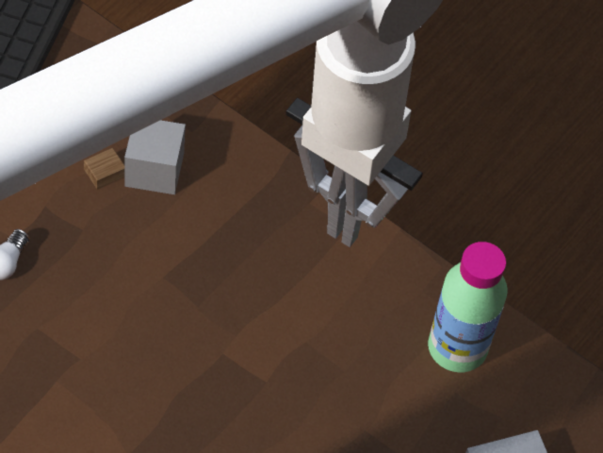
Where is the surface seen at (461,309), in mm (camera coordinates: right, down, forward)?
(111, 57, 1300)

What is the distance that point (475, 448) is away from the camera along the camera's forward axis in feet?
4.307

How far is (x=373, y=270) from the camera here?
1.411 metres

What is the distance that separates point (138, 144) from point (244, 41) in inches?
20.63

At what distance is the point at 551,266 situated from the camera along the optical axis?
2369mm

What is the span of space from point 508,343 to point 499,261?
0.123m

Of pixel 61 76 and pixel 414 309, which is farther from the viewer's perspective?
pixel 414 309

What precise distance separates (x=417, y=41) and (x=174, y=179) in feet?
3.875

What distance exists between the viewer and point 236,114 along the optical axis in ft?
4.854

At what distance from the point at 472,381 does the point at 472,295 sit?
10.1 cm

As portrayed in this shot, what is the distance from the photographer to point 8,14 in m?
1.496

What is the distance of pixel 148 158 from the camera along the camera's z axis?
140.3 cm

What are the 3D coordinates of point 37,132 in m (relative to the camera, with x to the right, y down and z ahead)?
(-0.116, -0.041, 0.821)

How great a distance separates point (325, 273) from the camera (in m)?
1.407

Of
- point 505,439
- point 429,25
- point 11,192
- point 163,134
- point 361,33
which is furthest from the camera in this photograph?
point 429,25

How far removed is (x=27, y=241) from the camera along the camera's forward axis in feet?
4.551

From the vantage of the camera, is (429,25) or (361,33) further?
(429,25)
